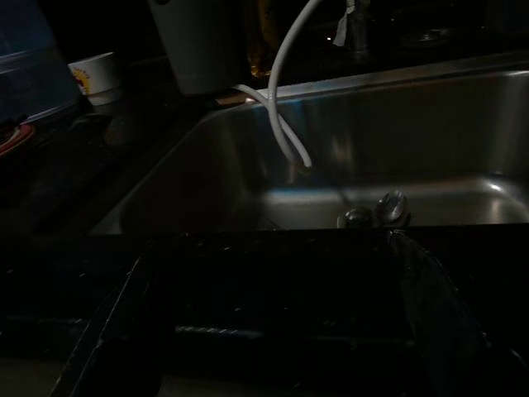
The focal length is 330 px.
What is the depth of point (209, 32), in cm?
49.9
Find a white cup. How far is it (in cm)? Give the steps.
Position in the image: (96, 74)
Opposite edges: (78, 85), (118, 74)
Size in pixels = √((118 − 78)² + (85 − 74)²) = 41 px
Physical size ≈ 7.6 cm
Depth = focal length × physical size ÷ size in pixels = 330 × 7.6 ÷ 41 = 61.2 cm
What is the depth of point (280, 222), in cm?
58.2
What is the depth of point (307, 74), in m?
0.549
